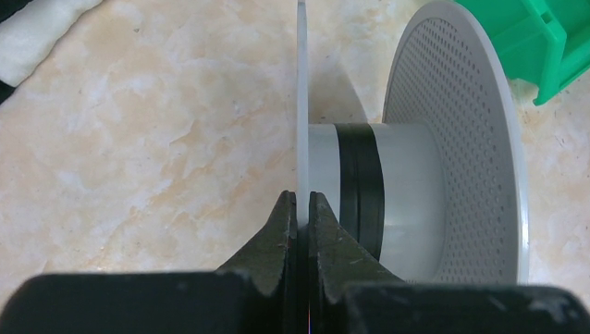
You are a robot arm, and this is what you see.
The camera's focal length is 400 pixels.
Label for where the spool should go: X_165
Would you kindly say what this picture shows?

A dark gripper is positioned at the near rim of a pale grey, spool-shaped object with a black band around its middle, resting on a marbled beige surface.

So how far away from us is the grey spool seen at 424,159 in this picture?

179 mm

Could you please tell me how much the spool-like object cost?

Sorry, the photo can't show that.

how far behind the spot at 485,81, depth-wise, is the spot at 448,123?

30 mm

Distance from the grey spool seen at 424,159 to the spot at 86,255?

255 mm

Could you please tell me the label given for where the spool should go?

X_165

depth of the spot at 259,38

314 mm

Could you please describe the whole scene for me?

A pale grey object shaped like a spool, with a black band around its core and a dotted texture on one flange, rests on a beige marbled surface. The dark fingers of a gripper reach in from the bottom of the view, at the edge of the other flange. Part of a bright green plastic object is visible at the top right, and something white and rounded lies beside a black item at the top left.

